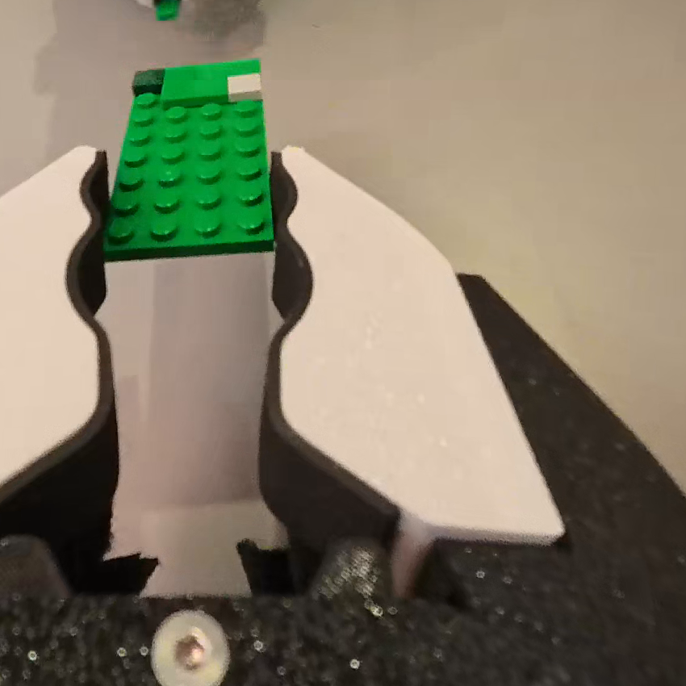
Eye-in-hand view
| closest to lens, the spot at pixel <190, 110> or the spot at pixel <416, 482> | the spot at pixel <416, 482> |
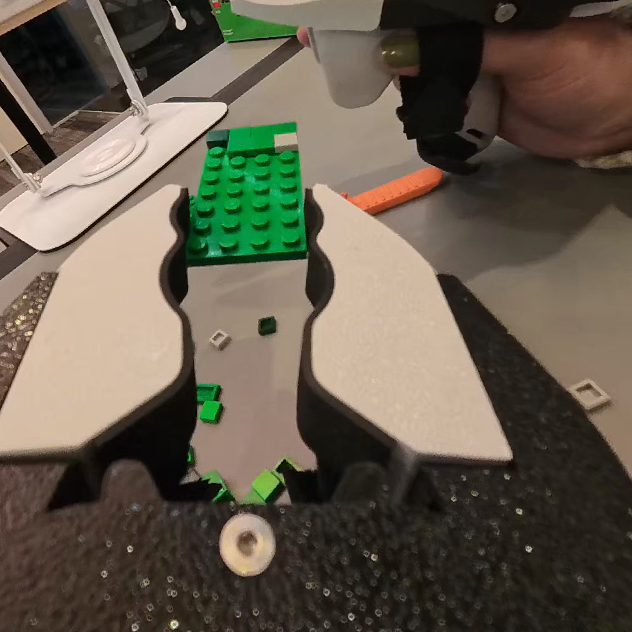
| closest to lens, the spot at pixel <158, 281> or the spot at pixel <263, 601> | the spot at pixel <263, 601> |
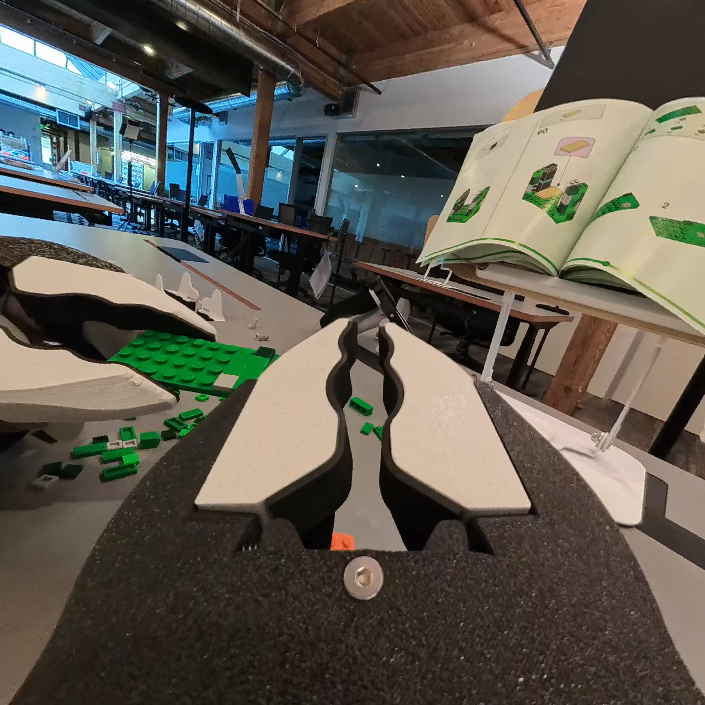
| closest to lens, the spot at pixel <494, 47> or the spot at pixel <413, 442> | the spot at pixel <413, 442> |
